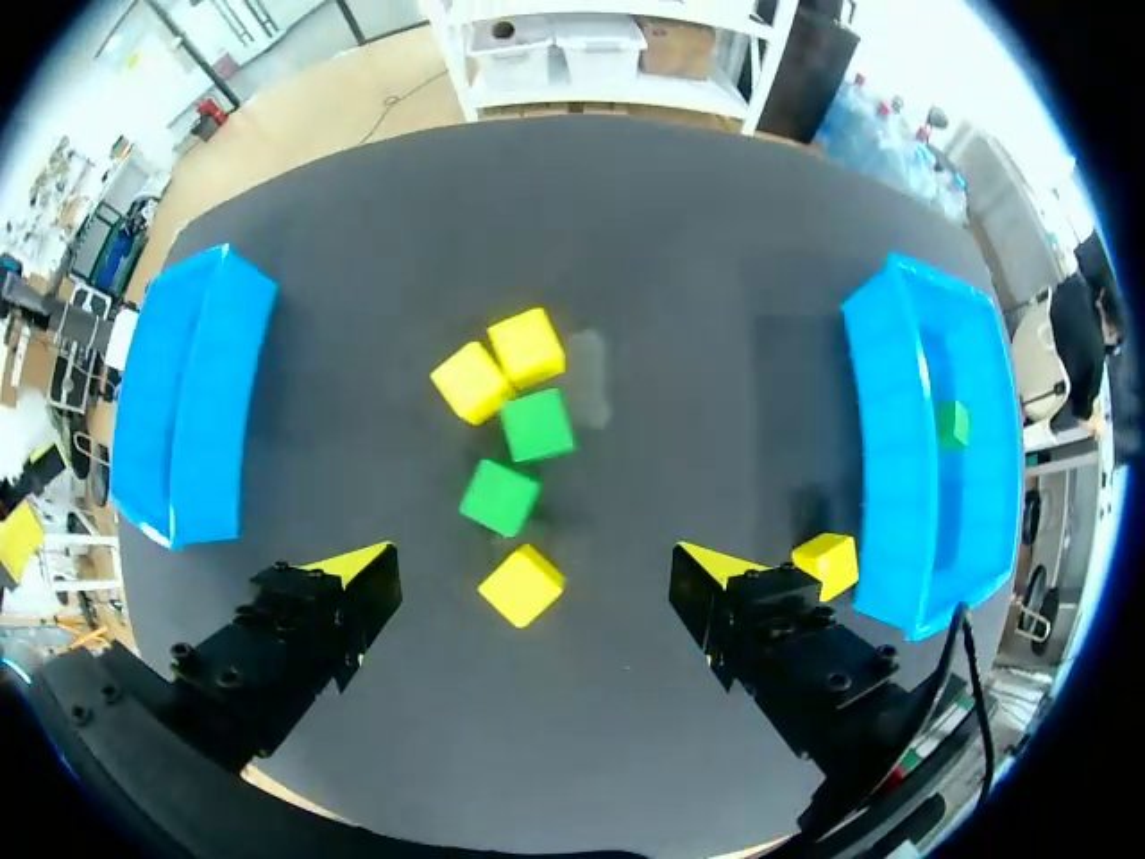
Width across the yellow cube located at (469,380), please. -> Something like 3 centimetres.
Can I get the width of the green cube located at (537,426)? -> Roughly 3 centimetres.
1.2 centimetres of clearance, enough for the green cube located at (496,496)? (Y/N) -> N
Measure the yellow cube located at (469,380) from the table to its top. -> Its top is 3 centimetres up.
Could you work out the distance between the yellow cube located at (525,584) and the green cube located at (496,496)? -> Estimated: 4 centimetres.
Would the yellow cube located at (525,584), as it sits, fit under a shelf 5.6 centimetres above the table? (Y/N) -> Y
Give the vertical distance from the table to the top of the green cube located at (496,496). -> It reaches 3 centimetres.
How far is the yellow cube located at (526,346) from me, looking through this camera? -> It's 19 centimetres away.
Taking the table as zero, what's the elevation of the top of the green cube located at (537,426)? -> Its top is 3 centimetres up.
